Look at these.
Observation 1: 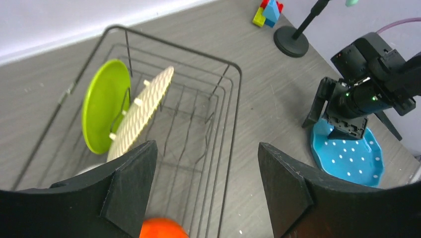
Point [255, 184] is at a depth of 43.4 centimetres.
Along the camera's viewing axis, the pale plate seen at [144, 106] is 27.8 centimetres out.
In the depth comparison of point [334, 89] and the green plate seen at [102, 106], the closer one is the green plate seen at [102, 106].
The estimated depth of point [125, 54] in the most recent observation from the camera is 47.8 centimetres.
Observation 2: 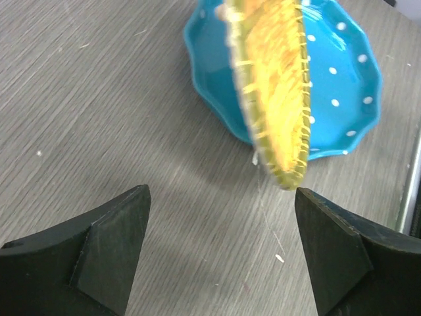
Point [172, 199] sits 21.8 centimetres from the camera.
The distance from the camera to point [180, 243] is 20.9 centimetres.
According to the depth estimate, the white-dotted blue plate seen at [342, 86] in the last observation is 27.8 centimetres from the camera.
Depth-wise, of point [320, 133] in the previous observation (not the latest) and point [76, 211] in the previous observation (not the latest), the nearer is point [76, 211] in the previous observation (not the latest).
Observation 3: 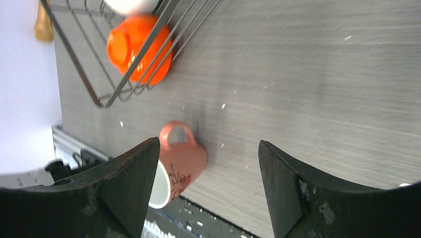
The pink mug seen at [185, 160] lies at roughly 30.6 centimetres from the camera.
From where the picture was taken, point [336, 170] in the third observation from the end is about 48.6 centimetres away.
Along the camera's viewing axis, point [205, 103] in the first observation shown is 48.1 centimetres out.
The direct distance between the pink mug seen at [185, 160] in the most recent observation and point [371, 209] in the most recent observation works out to 27.0 centimetres.
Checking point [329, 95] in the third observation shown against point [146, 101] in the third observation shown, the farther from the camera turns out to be point [146, 101] in the third observation shown.
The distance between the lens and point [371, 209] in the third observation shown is 4.8 centimetres.
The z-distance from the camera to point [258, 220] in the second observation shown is 22.8 centimetres.
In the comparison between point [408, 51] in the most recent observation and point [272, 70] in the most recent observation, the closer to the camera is point [408, 51] in the most recent observation.
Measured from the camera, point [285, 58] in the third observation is 26.2 centimetres away.
